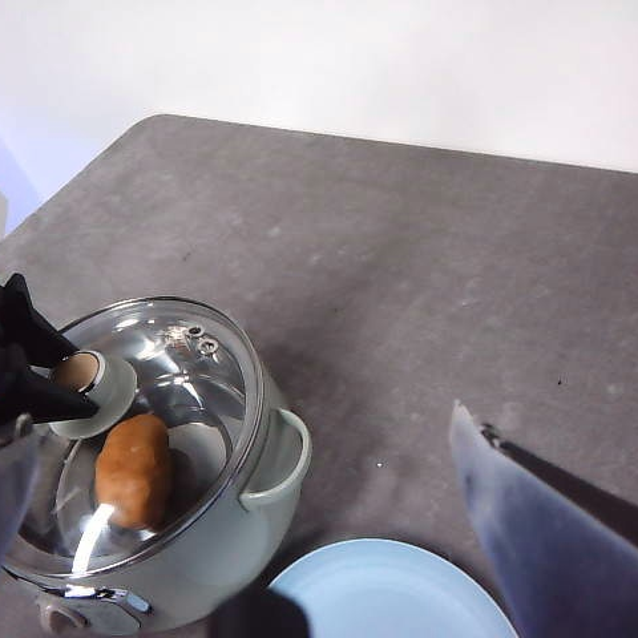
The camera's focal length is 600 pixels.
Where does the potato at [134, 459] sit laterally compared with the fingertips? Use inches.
left by 3.5 inches

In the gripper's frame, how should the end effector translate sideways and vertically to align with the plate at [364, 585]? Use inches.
right by 3.4 inches / down by 10.8 inches

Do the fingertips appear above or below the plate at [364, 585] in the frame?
above

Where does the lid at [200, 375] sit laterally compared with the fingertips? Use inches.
left by 1.7 inches

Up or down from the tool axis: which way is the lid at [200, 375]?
down

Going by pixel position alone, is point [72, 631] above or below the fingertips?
below

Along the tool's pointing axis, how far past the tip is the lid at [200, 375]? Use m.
0.356 meters

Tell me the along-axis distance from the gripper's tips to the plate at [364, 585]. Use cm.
22.8 centimeters

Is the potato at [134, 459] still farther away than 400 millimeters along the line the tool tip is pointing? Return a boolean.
false

